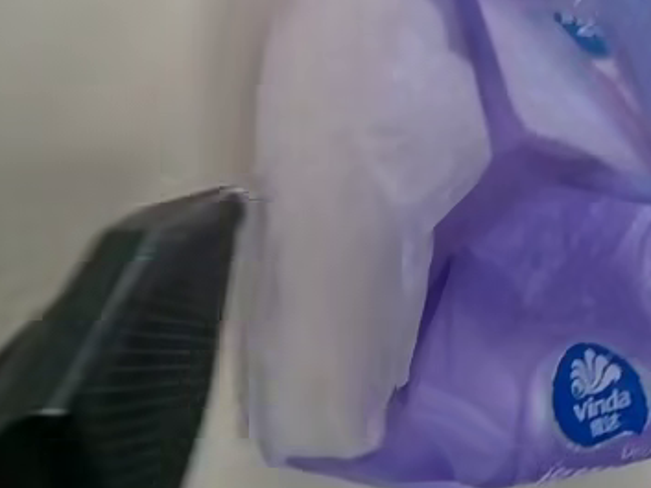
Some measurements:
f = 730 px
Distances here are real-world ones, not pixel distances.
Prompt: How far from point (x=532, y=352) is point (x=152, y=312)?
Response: 7.0 cm

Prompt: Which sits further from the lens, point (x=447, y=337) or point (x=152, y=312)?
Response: point (x=447, y=337)

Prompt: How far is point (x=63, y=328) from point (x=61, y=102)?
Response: 6.3 cm

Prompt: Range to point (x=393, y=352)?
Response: 10.2 cm

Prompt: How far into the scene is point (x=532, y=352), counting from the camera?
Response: 11.9 cm

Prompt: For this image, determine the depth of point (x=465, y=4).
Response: 10.5 cm

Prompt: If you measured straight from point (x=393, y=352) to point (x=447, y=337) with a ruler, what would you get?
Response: 1.2 cm

